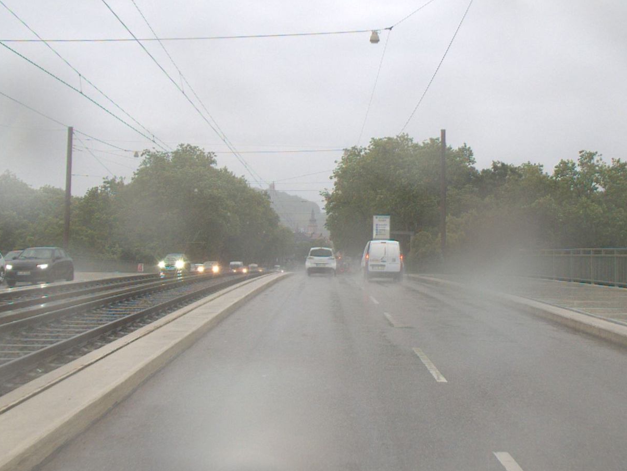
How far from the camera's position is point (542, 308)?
18039 millimetres

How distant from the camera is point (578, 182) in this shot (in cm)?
7807

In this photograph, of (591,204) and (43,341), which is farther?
(591,204)

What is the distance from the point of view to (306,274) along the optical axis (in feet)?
158

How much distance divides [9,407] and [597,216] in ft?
241

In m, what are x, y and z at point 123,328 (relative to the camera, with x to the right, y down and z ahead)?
(-3.11, 1.45, 13.92)

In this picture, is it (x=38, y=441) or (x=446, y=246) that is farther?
(x=446, y=246)

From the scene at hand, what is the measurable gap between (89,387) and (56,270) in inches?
1062

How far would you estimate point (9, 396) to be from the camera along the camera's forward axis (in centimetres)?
743

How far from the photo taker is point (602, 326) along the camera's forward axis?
1405 cm

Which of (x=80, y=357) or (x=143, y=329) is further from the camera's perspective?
(x=143, y=329)

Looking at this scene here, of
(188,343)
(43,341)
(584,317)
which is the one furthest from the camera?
(584,317)

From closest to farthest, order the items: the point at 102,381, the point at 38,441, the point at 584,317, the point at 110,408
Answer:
1. the point at 38,441
2. the point at 110,408
3. the point at 102,381
4. the point at 584,317

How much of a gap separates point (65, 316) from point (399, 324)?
6.20 m

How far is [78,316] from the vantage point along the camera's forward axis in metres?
16.3

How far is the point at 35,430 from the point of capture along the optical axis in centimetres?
600

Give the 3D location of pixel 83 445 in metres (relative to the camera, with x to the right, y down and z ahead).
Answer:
(-1.72, 1.49, 6.35)

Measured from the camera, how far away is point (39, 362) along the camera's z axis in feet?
32.0

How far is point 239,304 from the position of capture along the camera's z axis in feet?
61.2

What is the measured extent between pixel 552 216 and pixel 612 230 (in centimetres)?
527

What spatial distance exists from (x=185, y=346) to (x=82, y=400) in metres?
4.40

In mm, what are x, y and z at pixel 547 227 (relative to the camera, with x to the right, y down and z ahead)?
(21094, -667, 75116)

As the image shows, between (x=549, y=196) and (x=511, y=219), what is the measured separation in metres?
4.38
